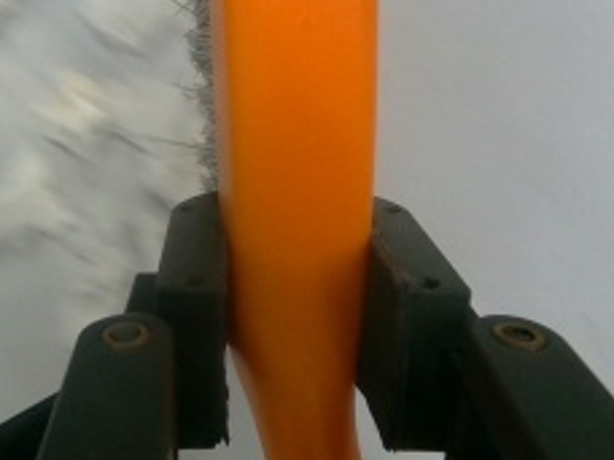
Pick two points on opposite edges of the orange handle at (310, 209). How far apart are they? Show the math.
Actual size ~ 2.2 cm
Edges: (224, 209), (370, 209)
Size in pixels = 370 - 224 = 146 px
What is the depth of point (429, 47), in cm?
20.7
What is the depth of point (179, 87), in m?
0.212
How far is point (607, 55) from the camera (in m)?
0.201
